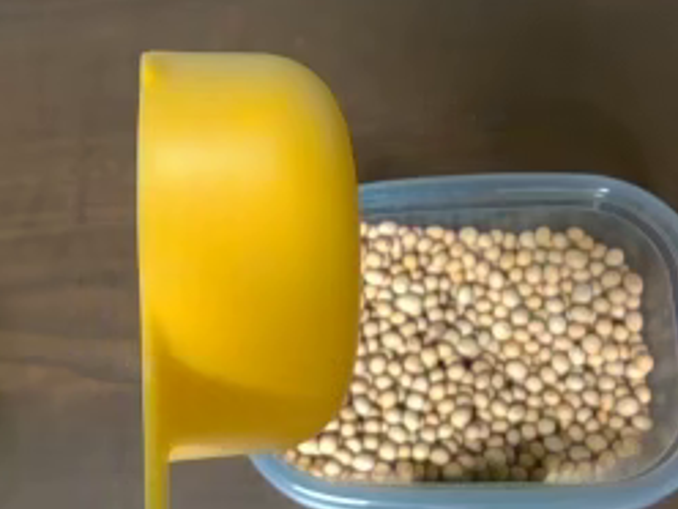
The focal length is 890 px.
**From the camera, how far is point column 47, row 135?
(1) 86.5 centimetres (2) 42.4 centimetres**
2

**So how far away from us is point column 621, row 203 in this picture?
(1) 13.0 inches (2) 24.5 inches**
1

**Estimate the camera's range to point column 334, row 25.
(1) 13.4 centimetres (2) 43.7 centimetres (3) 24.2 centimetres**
2

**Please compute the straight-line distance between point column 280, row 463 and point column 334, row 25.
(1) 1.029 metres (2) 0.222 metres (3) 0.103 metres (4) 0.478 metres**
2

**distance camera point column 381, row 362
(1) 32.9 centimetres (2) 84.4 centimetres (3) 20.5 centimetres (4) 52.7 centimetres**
1

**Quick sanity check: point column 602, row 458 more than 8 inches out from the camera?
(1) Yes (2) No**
1

